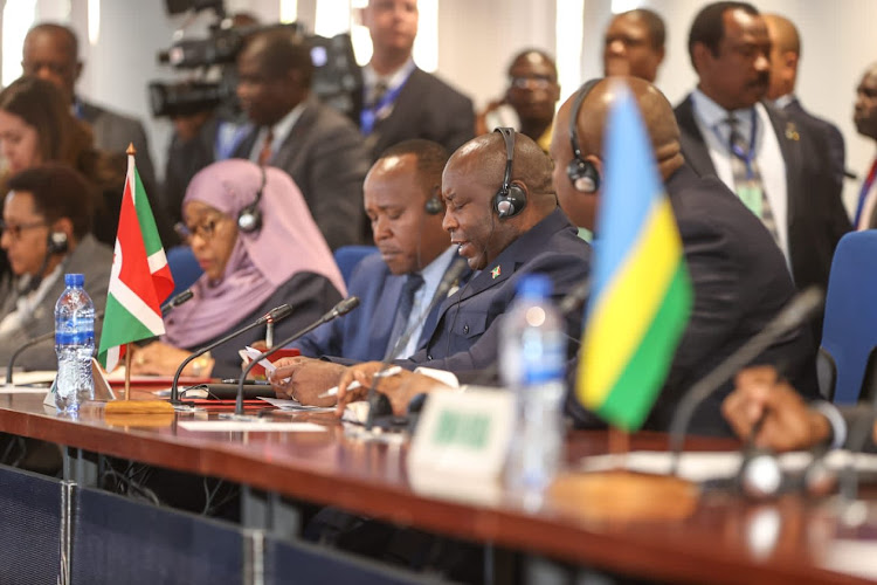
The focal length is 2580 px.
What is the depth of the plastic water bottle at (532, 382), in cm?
333.8
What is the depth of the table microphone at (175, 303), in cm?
673.6
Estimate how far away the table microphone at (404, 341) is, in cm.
464.5
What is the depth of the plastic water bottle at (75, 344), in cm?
598.4
